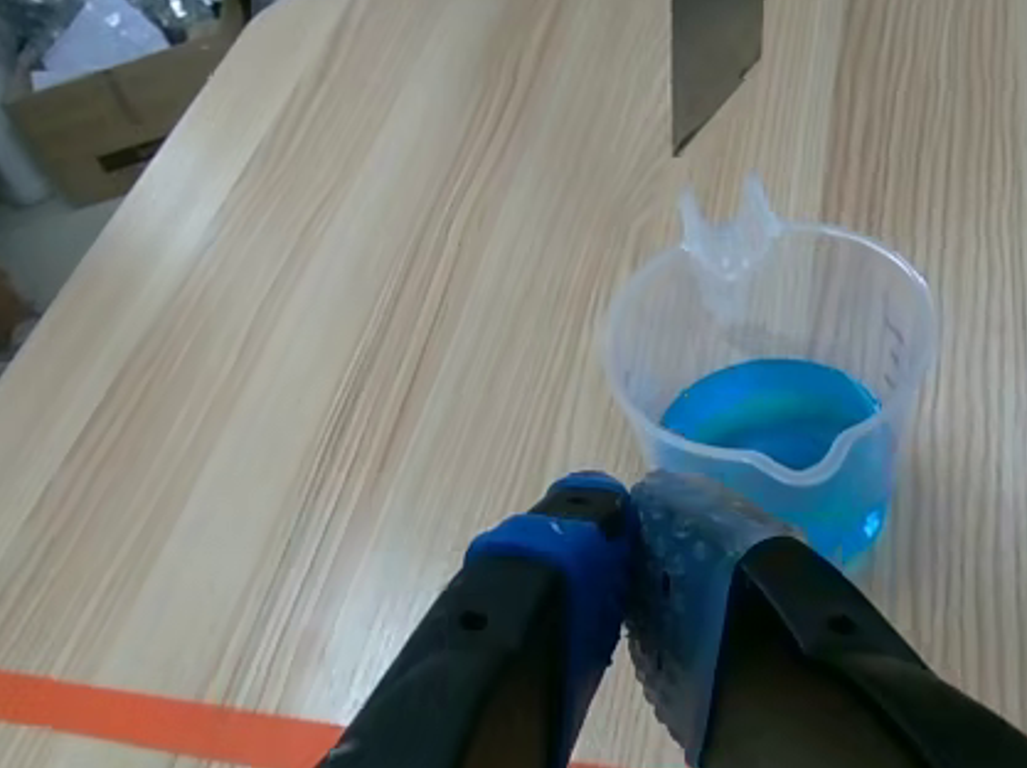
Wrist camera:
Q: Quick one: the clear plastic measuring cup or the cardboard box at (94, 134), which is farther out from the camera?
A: cardboard box
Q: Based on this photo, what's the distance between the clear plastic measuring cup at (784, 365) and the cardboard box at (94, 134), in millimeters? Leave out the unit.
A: 2274
